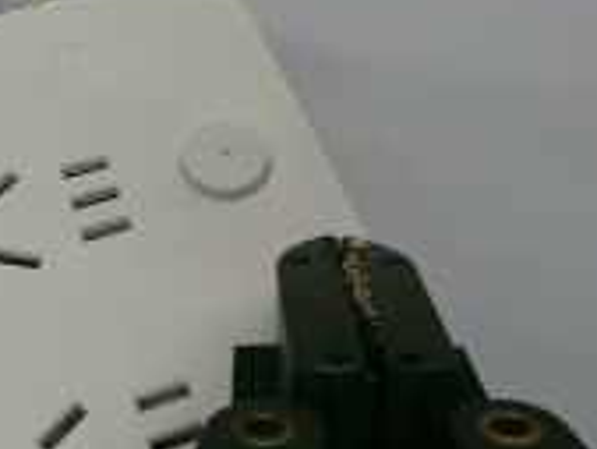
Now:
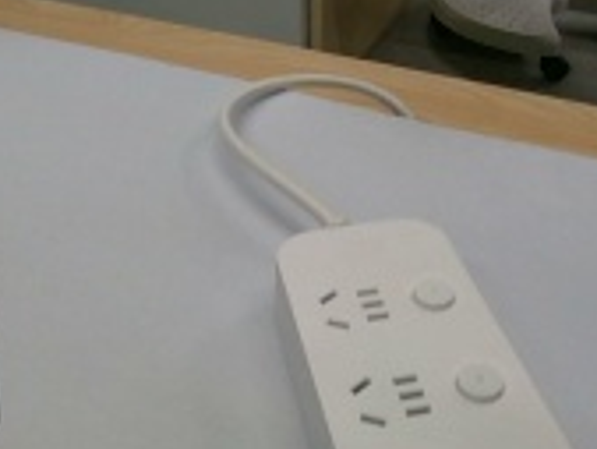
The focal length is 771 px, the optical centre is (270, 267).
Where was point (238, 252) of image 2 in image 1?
out of view
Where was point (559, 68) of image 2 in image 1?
out of view
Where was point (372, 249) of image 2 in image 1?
[100, 58]
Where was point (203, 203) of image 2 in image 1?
out of view
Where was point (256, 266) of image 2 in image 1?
out of view
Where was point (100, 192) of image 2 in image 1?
out of view
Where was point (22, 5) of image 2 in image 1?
out of view
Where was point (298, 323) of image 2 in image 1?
out of view
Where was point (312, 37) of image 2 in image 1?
out of view
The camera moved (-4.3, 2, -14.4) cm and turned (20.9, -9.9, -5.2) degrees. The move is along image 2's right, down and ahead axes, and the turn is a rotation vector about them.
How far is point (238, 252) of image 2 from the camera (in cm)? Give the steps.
In image 1: out of view, so can't triangulate
Estimated depth ≈ 34.1 cm
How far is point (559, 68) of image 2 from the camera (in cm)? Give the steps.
In image 1: out of view, so can't triangulate
Estimated depth ≈ 180.5 cm
